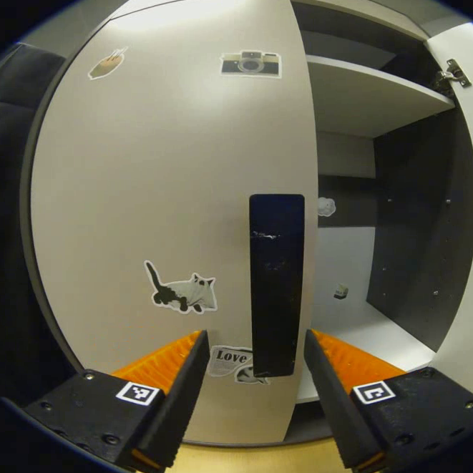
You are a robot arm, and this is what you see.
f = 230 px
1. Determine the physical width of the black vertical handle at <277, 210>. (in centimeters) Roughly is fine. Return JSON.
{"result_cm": 3}
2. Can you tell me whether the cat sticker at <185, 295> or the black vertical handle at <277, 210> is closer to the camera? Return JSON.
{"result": "black vertical handle"}
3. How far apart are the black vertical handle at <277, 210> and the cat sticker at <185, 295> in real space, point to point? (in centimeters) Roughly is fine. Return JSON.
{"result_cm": 11}
